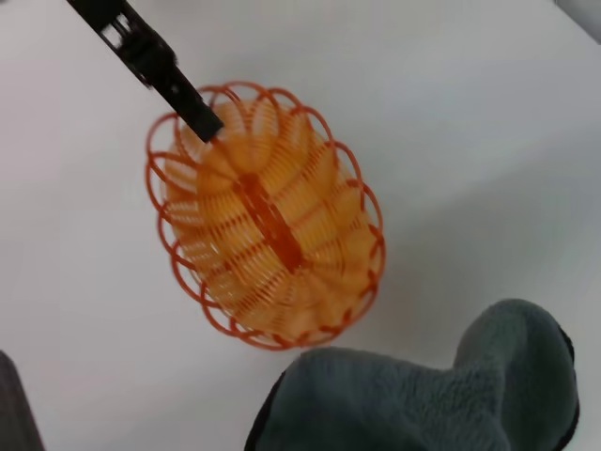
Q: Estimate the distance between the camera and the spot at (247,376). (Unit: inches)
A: 18.1
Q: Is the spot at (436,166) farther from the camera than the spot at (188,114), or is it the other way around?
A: spot at (436,166)
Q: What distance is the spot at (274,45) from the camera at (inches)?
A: 19.5
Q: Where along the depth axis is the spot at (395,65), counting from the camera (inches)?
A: 18.9
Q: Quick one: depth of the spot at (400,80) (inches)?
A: 18.8
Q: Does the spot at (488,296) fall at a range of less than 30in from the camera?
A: Yes
